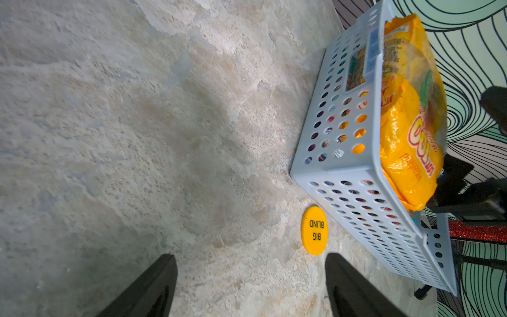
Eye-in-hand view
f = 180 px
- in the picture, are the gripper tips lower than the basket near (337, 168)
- Yes
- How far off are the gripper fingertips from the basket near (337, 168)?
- Roughly 9.5 centimetres
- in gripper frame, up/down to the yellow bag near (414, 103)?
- Up: 5.8 centimetres
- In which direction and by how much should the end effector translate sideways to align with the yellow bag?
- Right: 15.1 centimetres
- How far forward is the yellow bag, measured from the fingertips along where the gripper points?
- Roughly 10.5 centimetres
